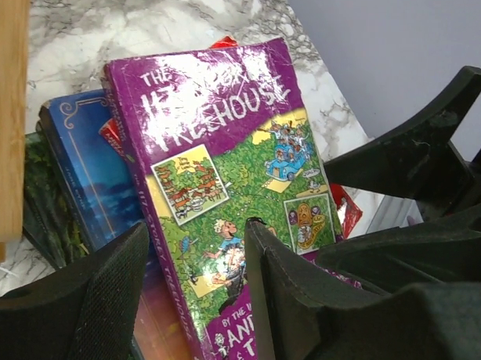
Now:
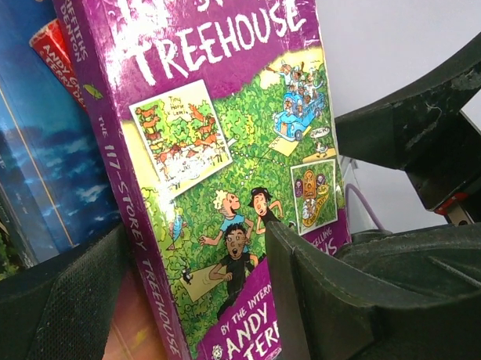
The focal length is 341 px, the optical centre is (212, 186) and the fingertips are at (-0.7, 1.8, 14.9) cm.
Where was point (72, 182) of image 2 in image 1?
[124, 217]
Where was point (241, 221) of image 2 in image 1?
[238, 241]
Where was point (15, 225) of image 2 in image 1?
[92, 246]
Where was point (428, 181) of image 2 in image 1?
[429, 205]
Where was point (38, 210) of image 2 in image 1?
[103, 235]
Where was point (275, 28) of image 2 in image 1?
[264, 100]
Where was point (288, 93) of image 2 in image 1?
[279, 145]
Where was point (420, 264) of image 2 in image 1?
[380, 261]
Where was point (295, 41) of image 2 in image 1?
[282, 106]
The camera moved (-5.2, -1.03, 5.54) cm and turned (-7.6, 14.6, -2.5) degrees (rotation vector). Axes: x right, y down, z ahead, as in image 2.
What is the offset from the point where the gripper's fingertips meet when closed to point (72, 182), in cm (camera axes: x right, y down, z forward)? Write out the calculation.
Same point in image 1: (124, 217)
Lens distortion: small
Corrected for the turn = (124, 217) rotated by (7.6, -14.6, 2.5) degrees = (22, 166)
Shift in x = 22 − 72 = -50 px
Pixels from centre = 22 − 212 = -190 px
Depth = (focal length × move right − pixels from centre × move ahead) ÷ shift = (341 × (-5.2) − (-190) × 5.54) ÷ (-50) = (-1773.2 − (-1052.6)) ÷ (-50) = -720.6 ÷ (-50) = 14.4 cm
Right of the camera = (x − centre x) × depth ÷ focal length = (72 − 212) × 14.4 ÷ 341 = -5.9 cm
Down from the camera = (y − centre y) × depth ÷ focal length = (182 − 186) × 14.4 ÷ 341 = -0.2 cm
Offset = (right, down, depth) − fingertips = (-5.9, -0.2, 14.4) − (-0.7, 1.8, 14.9) = (-5.2, -2.0, -0.5) cm
Would the fingertips close on that exact spot? no
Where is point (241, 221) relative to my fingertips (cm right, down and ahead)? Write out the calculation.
Same point in image 1: (238, 241)
Lens distortion: small
Corrected for the turn = (238, 241) rotated by (7.6, -14.6, 2.5) degrees = (149, 195)
Shift in x = 149 − 241 = -92 px
Pixels from centre = 149 − 212 = -63 px
Depth = (focal length × move right − pixels from centre × move ahead) ÷ shift = (341 × (-5.2) − (-63) × 5.54) ÷ (-92) = (-1773.2 − (-349.02)) ÷ (-92) = -1424.18 ÷ (-92) = 15.5 cm
Right of the camera = (x − centre x) × depth ÷ focal length = (241 − 212) × 15.5 ÷ 341 = 1.3 cm
Down from the camera = (y − centre y) × depth ÷ focal length = (221 − 186) × 15.5 ÷ 341 = 1.6 cm
Offset = (right, down, depth) − fingertips = (1.3, 1.6, 15.5) − (-0.7, 1.8, 14.9) = (2.0, -0.2, 0.6) cm
Would the fingertips close on that exact spot? maybe
